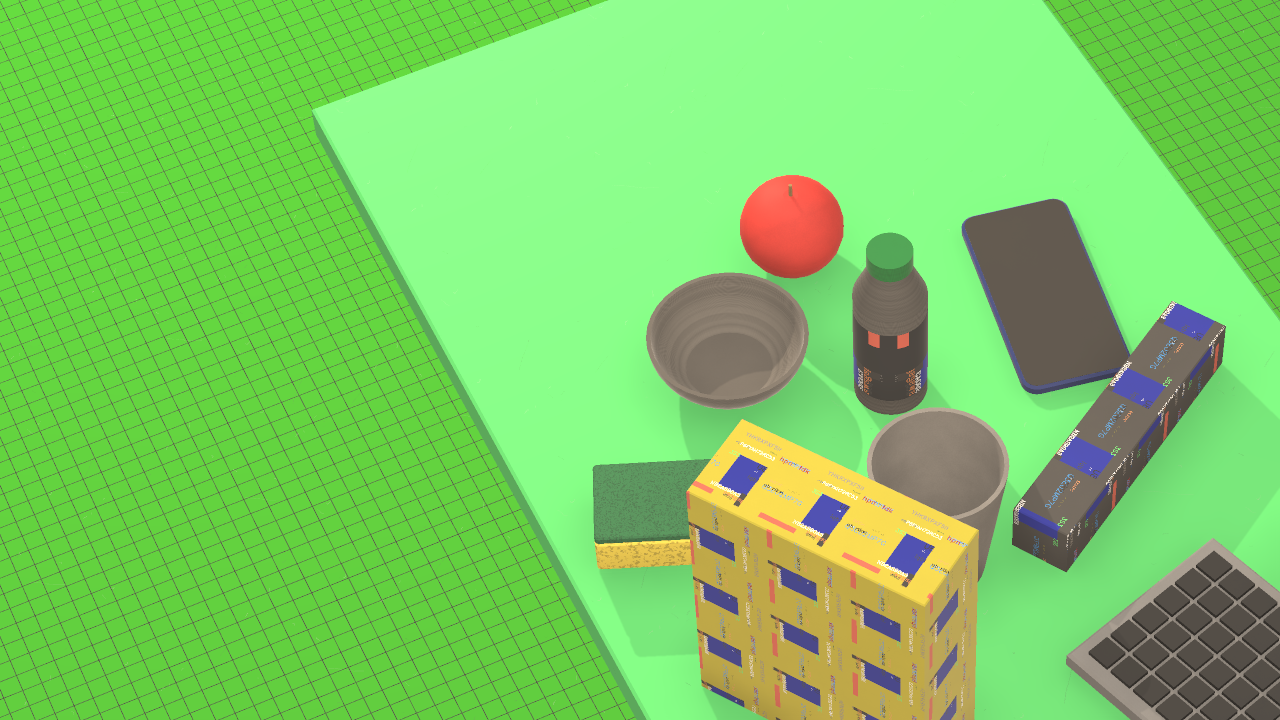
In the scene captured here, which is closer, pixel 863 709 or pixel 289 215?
pixel 863 709

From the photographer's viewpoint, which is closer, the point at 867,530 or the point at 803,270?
the point at 867,530

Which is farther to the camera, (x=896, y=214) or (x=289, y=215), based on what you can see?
(x=289, y=215)

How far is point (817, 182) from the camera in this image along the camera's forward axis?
251.0 cm

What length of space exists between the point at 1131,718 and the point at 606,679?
1.03m

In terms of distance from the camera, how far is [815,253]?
8.175 feet

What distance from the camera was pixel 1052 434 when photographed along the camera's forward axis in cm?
243.7

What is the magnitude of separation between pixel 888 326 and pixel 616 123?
333mm

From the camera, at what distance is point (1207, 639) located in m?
2.31

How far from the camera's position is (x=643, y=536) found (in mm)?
2363

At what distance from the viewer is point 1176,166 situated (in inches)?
141.56

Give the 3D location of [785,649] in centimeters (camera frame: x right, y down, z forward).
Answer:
(8.7, 17.3, 223.7)

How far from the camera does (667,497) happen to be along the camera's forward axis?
93.70 inches

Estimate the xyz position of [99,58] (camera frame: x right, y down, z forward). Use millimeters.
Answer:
(-543, -303, 3765)

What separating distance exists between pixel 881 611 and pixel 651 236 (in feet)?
1.62

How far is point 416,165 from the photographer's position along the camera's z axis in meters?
2.61

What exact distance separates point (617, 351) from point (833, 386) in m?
0.15
